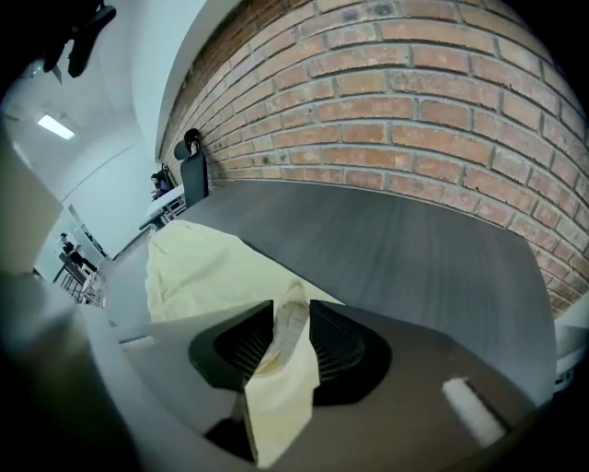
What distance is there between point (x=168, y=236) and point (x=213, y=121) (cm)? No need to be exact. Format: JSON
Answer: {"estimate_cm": 60}
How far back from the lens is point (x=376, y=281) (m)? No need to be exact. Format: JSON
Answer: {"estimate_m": 0.17}
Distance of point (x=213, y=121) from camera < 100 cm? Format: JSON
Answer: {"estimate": true}
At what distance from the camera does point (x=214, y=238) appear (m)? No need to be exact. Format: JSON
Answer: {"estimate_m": 0.32}
